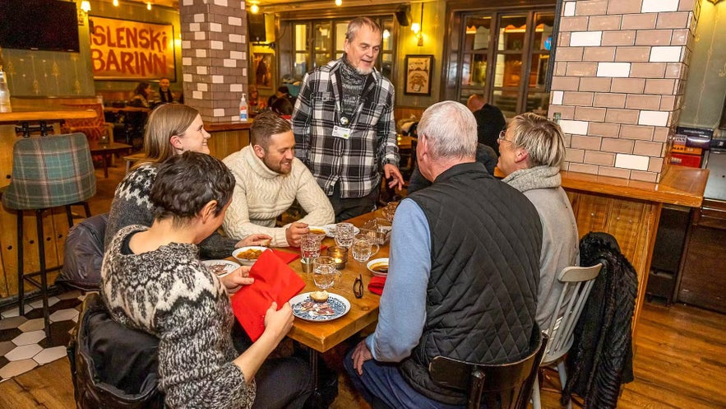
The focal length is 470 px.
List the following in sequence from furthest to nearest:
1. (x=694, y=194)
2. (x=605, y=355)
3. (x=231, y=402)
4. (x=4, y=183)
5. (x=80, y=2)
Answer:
(x=80, y=2)
(x=4, y=183)
(x=694, y=194)
(x=605, y=355)
(x=231, y=402)

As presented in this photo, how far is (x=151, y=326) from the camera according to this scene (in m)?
1.16

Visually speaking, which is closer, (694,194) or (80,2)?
(694,194)

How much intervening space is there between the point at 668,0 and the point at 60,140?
3616 mm

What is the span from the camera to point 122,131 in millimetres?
9219

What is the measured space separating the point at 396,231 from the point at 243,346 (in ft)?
2.90

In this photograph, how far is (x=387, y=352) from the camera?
1487 mm

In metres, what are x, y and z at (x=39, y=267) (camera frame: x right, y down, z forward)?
(-2.42, 0.47, 3.47)

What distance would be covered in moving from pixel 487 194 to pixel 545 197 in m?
0.58

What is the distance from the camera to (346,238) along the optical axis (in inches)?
84.0

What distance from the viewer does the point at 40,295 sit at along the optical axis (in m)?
3.44

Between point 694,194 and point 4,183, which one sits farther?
point 4,183

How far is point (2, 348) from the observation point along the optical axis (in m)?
2.80

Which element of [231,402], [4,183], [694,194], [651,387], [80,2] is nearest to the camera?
[231,402]

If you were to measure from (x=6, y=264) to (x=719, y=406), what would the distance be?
460cm

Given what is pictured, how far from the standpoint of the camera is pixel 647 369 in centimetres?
287

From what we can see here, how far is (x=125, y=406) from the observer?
111cm

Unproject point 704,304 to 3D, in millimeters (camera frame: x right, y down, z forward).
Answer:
(2709, 796, 3695)

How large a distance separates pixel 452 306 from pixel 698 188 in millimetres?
1875

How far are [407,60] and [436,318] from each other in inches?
317

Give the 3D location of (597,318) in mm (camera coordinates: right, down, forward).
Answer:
(967, 468, 1920)

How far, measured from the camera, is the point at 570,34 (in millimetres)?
2674

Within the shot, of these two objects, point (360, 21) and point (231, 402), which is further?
point (360, 21)
